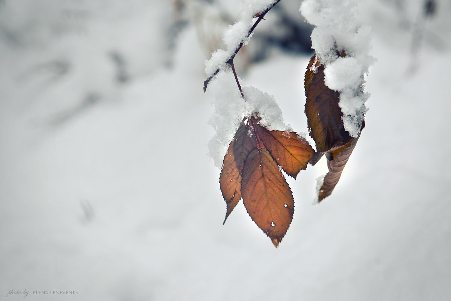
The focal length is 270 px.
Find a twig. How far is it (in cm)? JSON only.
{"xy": [236, 79], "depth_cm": 12.8}
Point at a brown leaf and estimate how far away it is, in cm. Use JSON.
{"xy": [235, 166], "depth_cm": 13.0}
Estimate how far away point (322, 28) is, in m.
0.117
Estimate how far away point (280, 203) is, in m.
0.128
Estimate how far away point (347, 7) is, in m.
0.116
